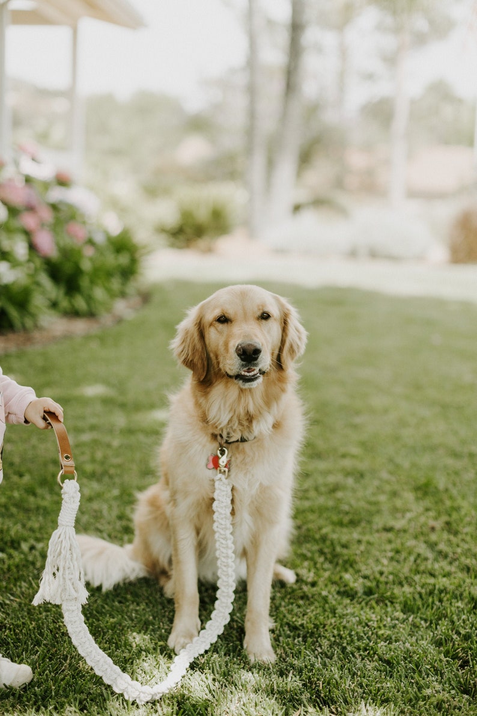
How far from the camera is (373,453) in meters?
4.19

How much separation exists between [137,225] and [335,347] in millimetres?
6911

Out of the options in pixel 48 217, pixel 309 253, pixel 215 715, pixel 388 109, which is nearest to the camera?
pixel 215 715

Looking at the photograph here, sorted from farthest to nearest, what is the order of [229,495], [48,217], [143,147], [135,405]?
[143,147] → [48,217] → [135,405] → [229,495]

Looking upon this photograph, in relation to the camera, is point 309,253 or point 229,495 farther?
point 309,253

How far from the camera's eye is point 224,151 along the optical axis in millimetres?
31406

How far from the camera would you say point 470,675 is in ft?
6.89

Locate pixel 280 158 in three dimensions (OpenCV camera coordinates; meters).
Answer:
(1.22, -5.76, 16.91)

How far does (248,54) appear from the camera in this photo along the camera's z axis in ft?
54.3

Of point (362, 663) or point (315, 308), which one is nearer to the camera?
point (362, 663)

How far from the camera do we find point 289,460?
247 cm

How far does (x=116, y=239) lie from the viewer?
355 inches

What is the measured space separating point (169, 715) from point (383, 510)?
6.04 feet

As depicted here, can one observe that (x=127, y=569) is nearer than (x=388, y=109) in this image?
Yes

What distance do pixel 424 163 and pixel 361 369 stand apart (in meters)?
33.9

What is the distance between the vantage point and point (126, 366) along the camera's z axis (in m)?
5.95

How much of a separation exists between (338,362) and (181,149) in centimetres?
3535

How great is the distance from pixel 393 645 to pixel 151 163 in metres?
40.4

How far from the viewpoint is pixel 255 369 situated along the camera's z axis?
2.29m

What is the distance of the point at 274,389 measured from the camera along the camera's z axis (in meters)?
2.46

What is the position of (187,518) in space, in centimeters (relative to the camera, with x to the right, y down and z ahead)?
(-21, 66, 240)

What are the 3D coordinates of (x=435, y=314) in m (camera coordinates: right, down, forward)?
(3.02, -0.67, 8.99)

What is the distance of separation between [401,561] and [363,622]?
546 mm
